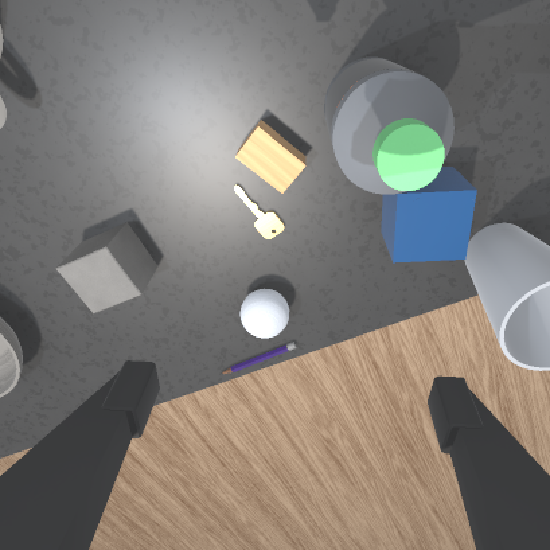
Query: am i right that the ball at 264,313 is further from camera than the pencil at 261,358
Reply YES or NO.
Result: NO
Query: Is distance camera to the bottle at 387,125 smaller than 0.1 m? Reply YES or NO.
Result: NO
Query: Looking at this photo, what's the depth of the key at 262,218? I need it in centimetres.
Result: roughly 34.8 cm
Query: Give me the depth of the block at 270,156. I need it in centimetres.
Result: roughly 30.1 cm
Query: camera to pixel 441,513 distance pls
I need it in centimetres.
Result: roughly 208.9 cm
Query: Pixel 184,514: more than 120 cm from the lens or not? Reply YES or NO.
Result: YES
